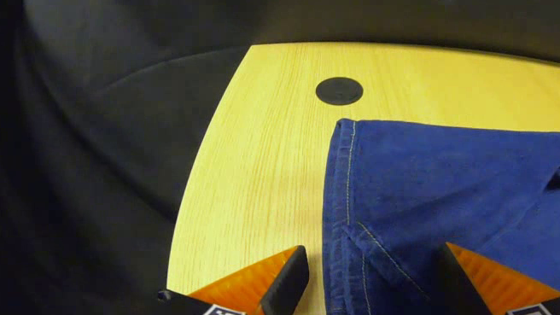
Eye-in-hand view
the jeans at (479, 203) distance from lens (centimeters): 16.1
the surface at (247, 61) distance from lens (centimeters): 36.3
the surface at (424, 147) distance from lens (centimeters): 21.1
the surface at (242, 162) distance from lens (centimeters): 25.5
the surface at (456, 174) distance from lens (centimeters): 18.4
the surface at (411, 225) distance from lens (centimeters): 16.5
